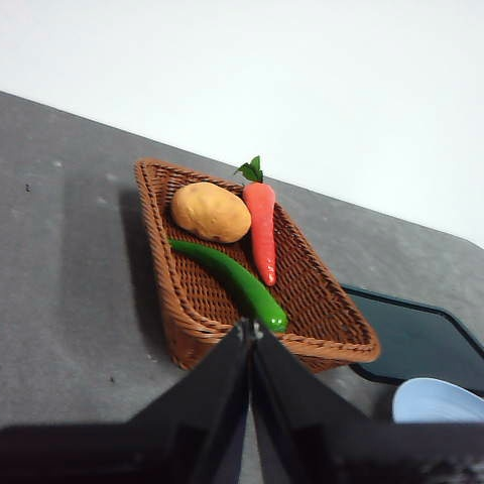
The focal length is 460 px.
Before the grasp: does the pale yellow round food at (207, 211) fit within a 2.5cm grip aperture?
no
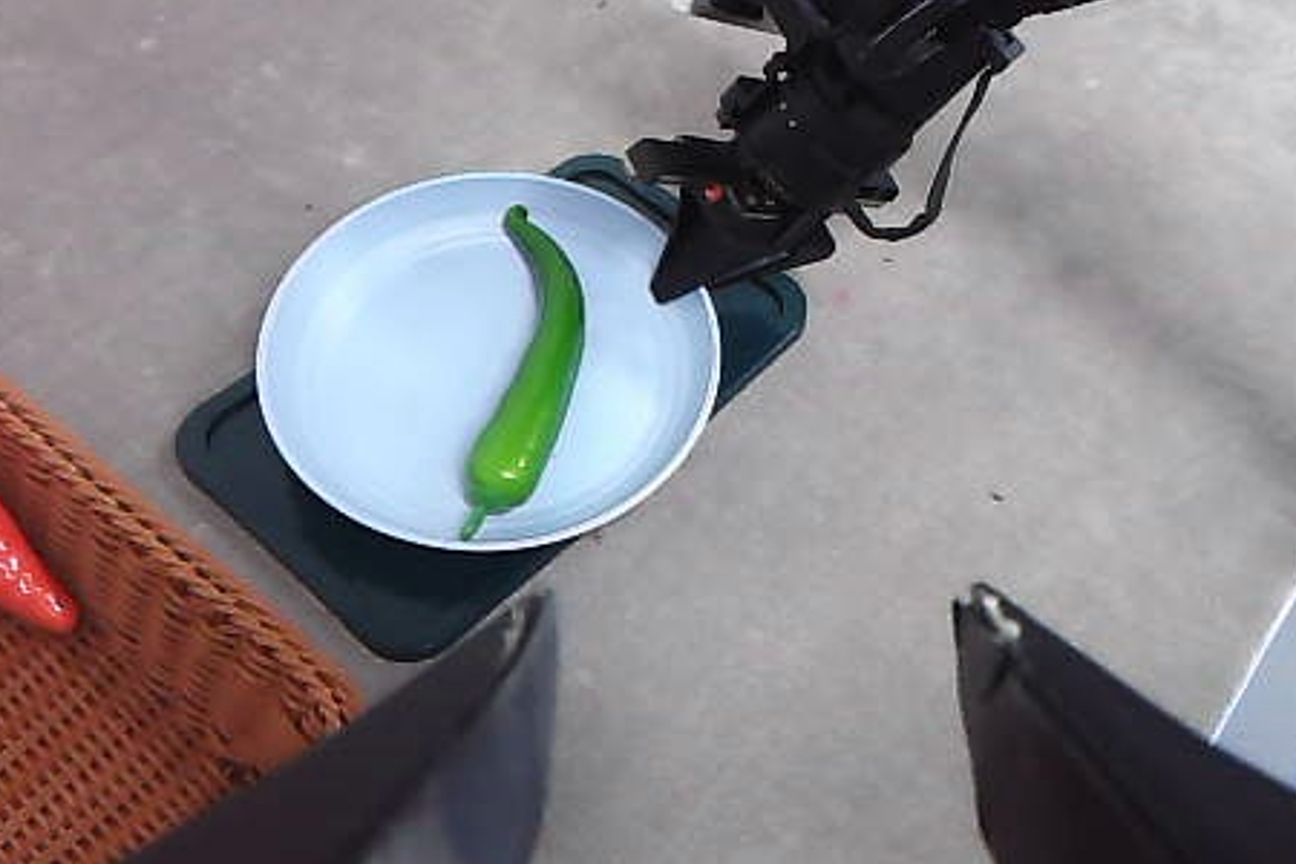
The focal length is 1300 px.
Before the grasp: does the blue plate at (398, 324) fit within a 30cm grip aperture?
yes
